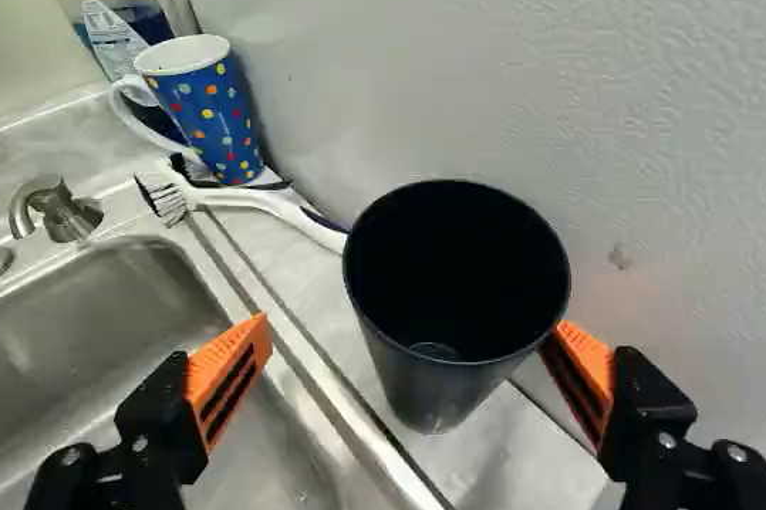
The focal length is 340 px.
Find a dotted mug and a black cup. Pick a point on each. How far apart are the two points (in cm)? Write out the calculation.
Dotted mug: at (189, 76), depth ~ 30.3 cm
Black cup: at (458, 272), depth ~ 19.2 cm
Offset in the image plane ~ 28.0 cm
Depth offset = 30.3 - 19.2 = 11.1 cm
Straight-line distance = sqrt(offset in the image plane**2 + depth offset**2) = sqrt(28.0**2 + 11.1**2) = 30.1 cm
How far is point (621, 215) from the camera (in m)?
0.129
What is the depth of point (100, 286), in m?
0.371
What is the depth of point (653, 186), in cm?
11.5
